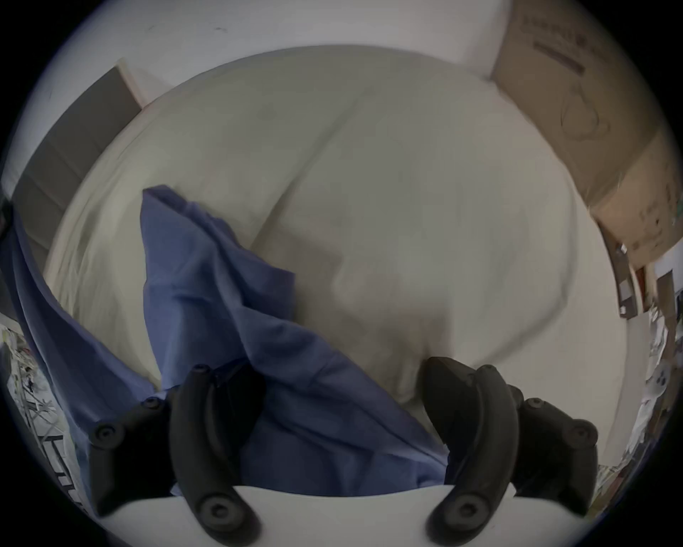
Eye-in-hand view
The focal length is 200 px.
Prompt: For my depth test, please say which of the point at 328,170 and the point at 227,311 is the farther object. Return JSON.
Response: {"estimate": "point at 328,170"}

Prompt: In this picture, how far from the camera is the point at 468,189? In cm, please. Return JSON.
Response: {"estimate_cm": 10.2}

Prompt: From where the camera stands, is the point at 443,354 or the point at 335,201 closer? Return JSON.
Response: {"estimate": "point at 443,354"}

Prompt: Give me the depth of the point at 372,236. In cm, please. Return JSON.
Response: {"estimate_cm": 9.2}

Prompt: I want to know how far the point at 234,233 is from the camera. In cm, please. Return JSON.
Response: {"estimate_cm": 9.3}

